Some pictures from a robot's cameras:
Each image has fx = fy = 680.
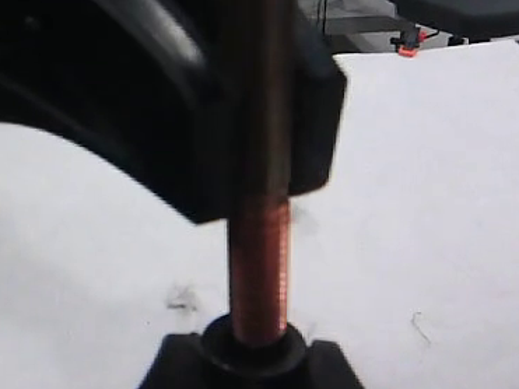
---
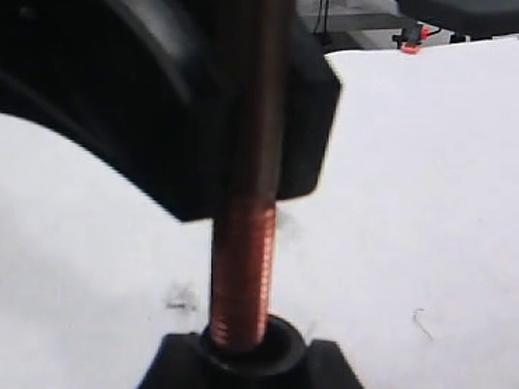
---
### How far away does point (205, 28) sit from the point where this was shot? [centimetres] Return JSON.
{"value_cm": 9.1}

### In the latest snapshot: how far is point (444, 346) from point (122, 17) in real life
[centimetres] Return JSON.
{"value_cm": 33.0}

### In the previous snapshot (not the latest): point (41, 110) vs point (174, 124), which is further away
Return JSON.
{"value": "point (41, 110)"}

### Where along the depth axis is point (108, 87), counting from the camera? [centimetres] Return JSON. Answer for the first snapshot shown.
{"value_cm": 9.5}

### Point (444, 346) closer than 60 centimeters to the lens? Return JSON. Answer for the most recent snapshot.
{"value": true}

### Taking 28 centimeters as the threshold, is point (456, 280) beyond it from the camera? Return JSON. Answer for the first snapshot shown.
{"value": true}

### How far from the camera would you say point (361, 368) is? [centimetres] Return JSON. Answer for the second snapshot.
{"value_cm": 35.8}

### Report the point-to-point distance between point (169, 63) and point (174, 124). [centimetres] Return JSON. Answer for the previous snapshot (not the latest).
{"value_cm": 0.7}

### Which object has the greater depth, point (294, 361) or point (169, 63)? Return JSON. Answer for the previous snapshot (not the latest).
{"value": "point (294, 361)"}

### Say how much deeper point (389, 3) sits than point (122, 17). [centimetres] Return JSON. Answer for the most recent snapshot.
{"value_cm": 227.7}

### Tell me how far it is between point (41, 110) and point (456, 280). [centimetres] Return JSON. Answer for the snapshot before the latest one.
{"value_cm": 35.5}

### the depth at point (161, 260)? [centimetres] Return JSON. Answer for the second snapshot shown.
{"value_cm": 42.8}

